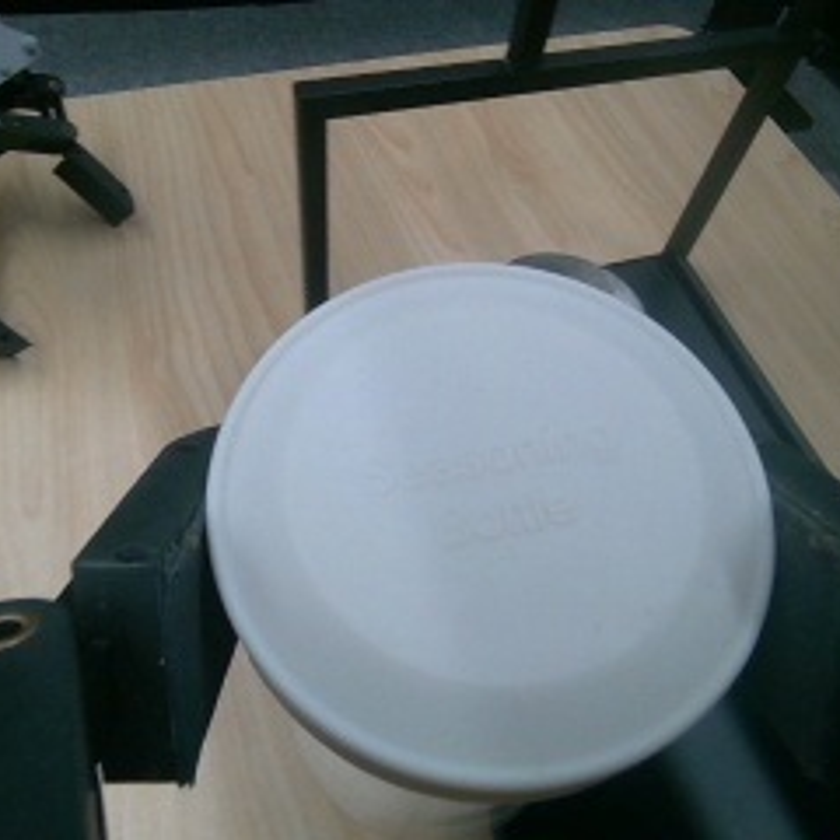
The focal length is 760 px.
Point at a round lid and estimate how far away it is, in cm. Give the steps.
Pixel: (491, 509)
Edges: (335, 298), (642, 758)
Span in the image = √((642 - 335)² + (758 - 298)²) = 553 px
Physical span ≈ 6.0 cm
Depth = focal length · physical span / span in the image = 760 · 6.0 / 553 = 8.2 cm
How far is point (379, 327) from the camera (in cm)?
9.1
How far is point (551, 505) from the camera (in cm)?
8.2
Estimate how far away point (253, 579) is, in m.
0.077
